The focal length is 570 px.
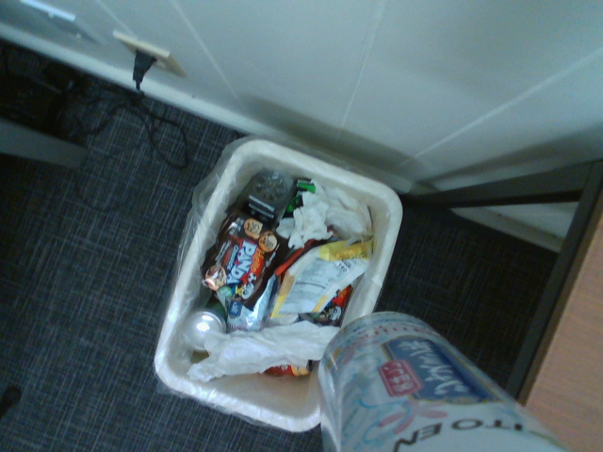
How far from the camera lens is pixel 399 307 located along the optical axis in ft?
3.99
